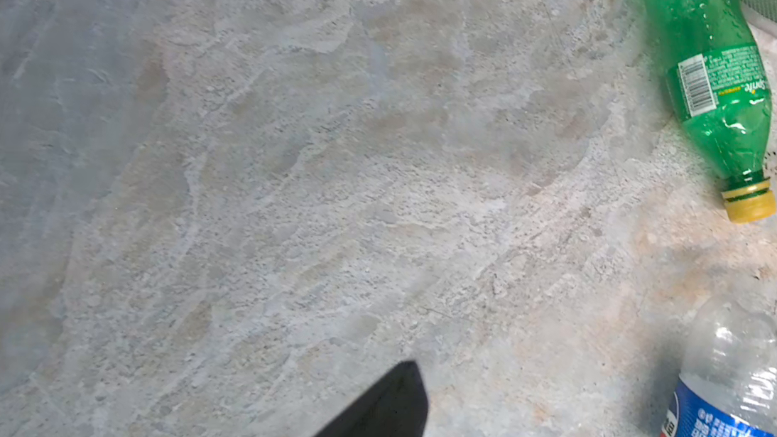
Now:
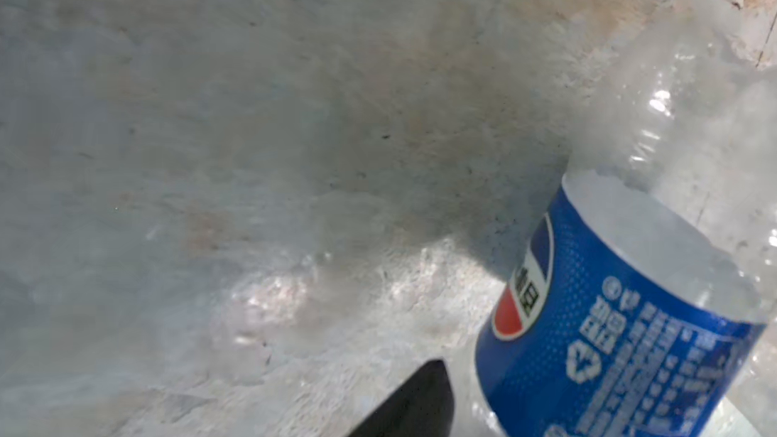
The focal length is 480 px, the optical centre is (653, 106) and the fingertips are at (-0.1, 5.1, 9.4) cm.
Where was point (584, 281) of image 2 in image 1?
[691, 413]
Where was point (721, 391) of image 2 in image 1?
out of view
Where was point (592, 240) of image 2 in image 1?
[693, 395]
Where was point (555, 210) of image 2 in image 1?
[677, 388]
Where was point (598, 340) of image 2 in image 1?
out of view
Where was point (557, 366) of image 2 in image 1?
out of view
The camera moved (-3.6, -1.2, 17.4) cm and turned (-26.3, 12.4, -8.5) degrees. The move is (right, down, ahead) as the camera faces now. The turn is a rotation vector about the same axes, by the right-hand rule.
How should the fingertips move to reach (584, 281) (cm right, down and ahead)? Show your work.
Same point in image 1: (691, 413)
Lens distortion: small, but non-square pixels can throw off triangulation
Estimated depth ≈ 9.4 cm
Right of the camera ≈ -1.3 cm
Down from the camera ≈ 3.2 cm
From the fingertips = (right, down, depth) - fingertips = (-1.3, 3.2, 9.4) - (-0.1, 5.1, 9.4) = (-1.2, -1.9, 0.0) cm
Between the fingers? maybe
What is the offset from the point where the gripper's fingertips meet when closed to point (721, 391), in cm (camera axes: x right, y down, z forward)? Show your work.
Same point in image 1: out of view, so can't triangulate
Estimated depth ≈ 10.2 cm
Right of the camera ≈ 1.5 cm
Down from the camera ≈ 5.7 cm
From the fingertips = (right, down, depth) - fingertips = (1.5, 5.7, 10.2) - (-0.1, 5.1, 9.4) = (1.6, 0.6, 0.8) cm
Between the fingers? yes
